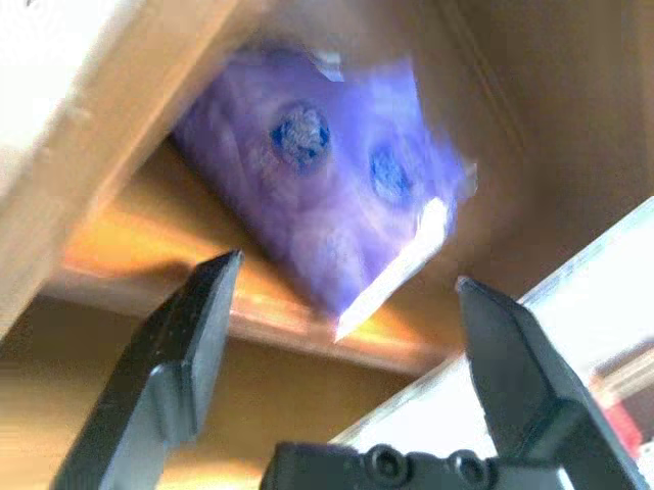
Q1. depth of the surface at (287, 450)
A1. Close to 63 millimetres.

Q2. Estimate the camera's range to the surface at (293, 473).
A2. I'd say 60 millimetres.

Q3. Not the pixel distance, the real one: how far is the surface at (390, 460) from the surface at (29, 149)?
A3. 81 millimetres

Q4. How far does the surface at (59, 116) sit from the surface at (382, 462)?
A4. Looks like 80 millimetres.

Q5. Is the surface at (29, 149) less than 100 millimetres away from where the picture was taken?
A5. Yes

